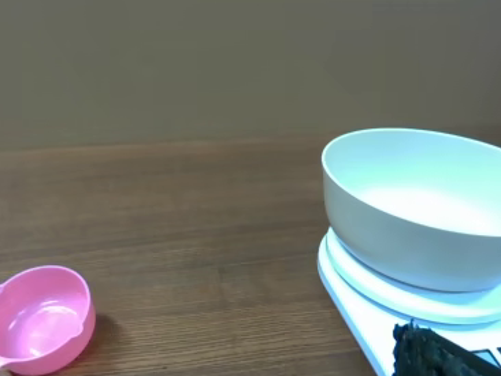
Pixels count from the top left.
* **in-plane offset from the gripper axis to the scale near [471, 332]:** right by 182 millimetres; down by 142 millimetres
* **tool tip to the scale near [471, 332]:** 275 millimetres
